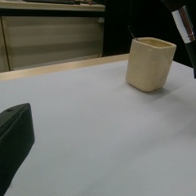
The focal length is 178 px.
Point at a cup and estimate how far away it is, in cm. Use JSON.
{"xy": [150, 63], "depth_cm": 37.7}
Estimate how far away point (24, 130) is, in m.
0.081
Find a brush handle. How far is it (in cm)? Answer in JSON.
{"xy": [189, 37], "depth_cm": 25.4}
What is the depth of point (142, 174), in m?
0.228
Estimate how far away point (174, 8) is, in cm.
24.2
